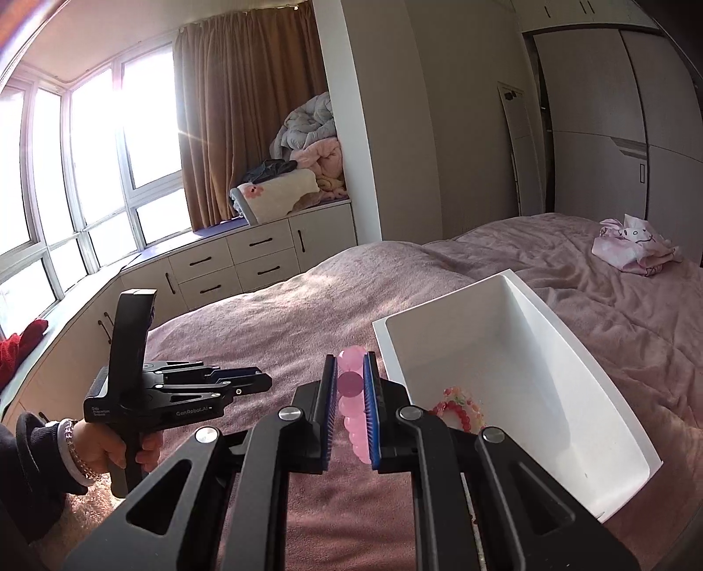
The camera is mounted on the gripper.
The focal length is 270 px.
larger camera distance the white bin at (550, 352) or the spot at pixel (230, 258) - the spot at pixel (230, 258)
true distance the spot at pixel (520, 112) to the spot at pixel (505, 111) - 9.0 in
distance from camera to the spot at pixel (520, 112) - 56.4 in
